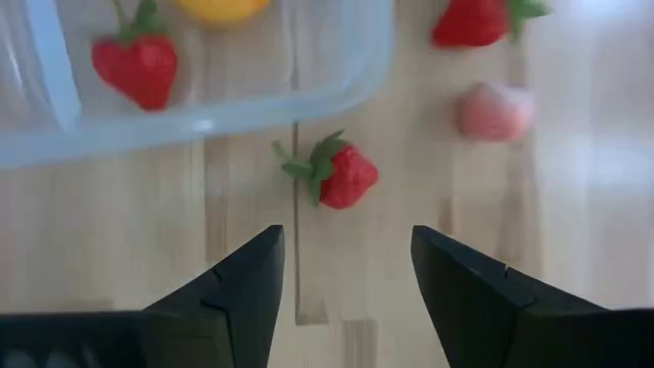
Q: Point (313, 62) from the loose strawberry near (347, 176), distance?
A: Looks like 6.2 centimeters.
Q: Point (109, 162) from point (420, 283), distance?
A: Looks like 14.8 centimeters.
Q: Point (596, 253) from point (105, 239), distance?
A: Looks like 27.3 centimeters.
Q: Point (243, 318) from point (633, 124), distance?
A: Looks like 25.2 centimeters.
